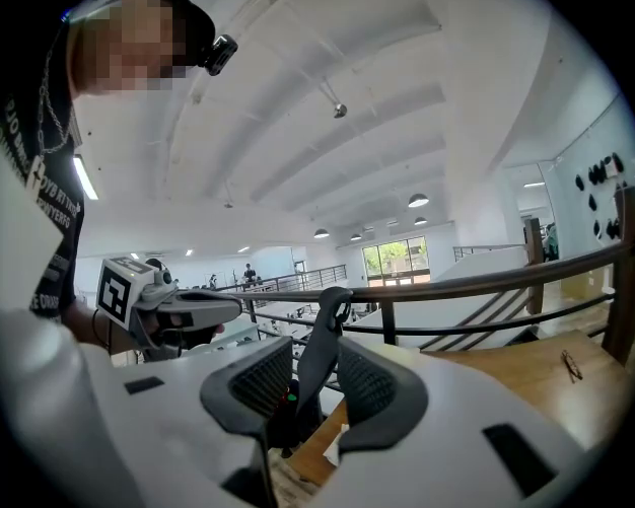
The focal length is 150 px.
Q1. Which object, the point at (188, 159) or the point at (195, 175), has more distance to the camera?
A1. point at (195, 175)

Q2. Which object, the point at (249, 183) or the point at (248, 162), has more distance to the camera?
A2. point at (249, 183)

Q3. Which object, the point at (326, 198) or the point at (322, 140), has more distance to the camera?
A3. point at (326, 198)

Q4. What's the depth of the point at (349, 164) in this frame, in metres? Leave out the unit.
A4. 3.65

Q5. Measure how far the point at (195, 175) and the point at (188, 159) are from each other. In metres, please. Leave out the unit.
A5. 0.56

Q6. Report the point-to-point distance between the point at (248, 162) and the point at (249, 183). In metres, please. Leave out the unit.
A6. 0.81

